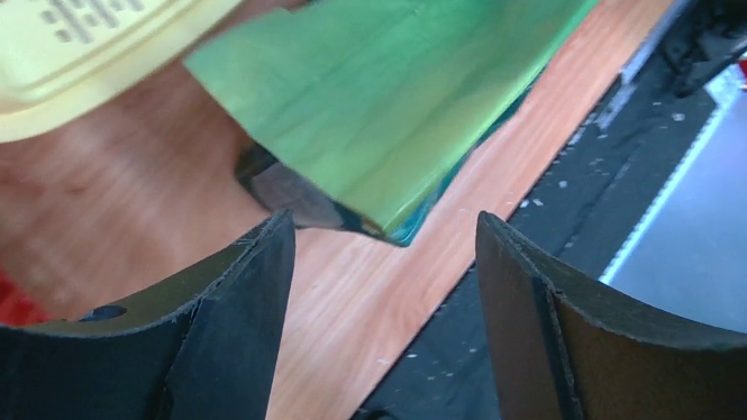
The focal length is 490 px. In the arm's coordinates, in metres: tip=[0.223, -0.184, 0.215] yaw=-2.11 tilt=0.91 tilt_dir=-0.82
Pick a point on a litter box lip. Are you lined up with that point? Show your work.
Litter box lip: at (17, 117)
Where the gripper would land, going straight down: (383, 218)
Offset right in the image ≈ -0.133 m
Offset up in the image ≈ 0.033 m
Image right, in the arm's axes = (cos(yaw), sin(yaw)) = (cos(-2.11), sin(-2.11)) = (-0.513, -0.858)
Image up, in the arm's axes = (-sin(yaw), cos(yaw)) = (0.858, -0.513)
Move = offset right × image right + offset up × image up = -0.133 × (-0.513, -0.858) + 0.033 × (0.858, -0.513) = (0.097, 0.097) m
Target = tip + move = (0.223, -0.184) + (0.097, 0.097) = (0.320, -0.087) m
Distance to move = √(0.097² + 0.097²) = 0.137 m
Lined up (within 0.02 m)? 0.137 ≥ 0.02, so no
